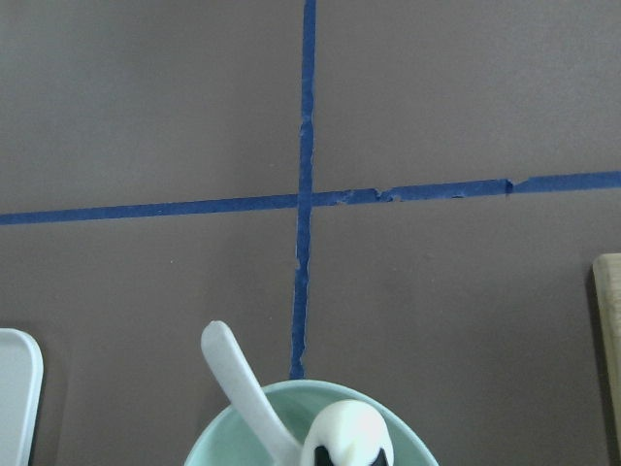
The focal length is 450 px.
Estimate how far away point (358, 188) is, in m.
0.297
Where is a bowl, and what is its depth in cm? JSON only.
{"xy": [226, 437], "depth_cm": 22.9}
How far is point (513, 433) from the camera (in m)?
0.234
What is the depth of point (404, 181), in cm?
28.9
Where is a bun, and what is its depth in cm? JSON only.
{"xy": [347, 435], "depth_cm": 17.7}
